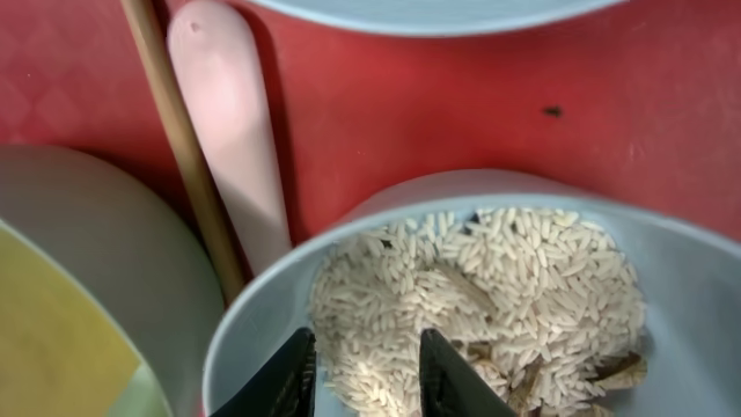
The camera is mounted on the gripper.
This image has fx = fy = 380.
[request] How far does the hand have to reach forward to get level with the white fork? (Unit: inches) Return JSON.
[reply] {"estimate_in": 0.9}
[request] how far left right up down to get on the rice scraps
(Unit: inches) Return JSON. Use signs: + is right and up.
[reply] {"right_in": 1.5, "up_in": 0.3}
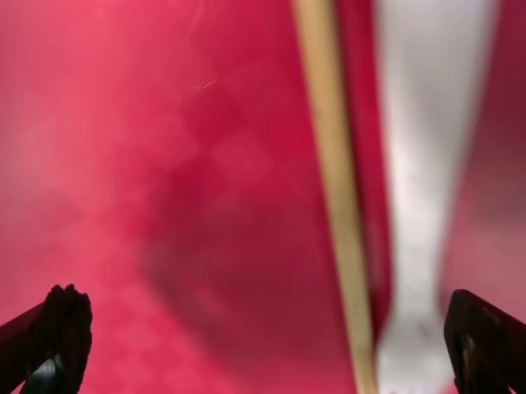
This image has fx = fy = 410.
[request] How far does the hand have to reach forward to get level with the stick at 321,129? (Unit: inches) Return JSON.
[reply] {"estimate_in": 0.7}
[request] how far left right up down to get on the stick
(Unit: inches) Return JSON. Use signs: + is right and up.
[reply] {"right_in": 0.5, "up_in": 1.5}
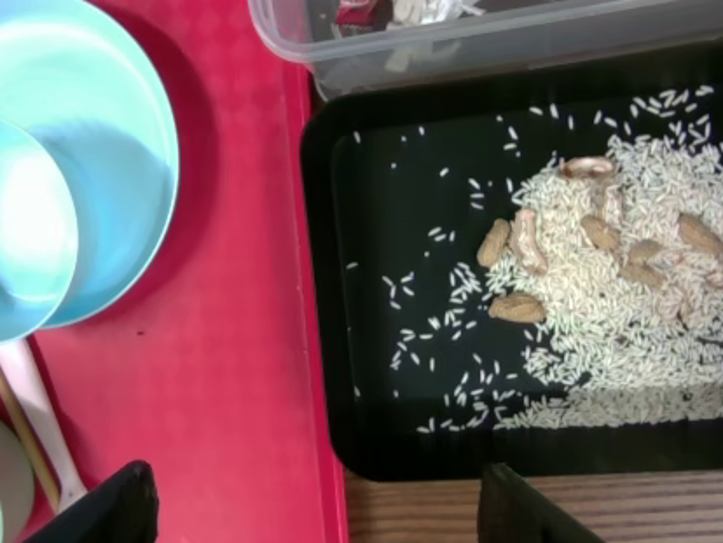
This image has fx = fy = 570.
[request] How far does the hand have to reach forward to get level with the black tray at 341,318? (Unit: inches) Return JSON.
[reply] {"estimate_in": 7.8}
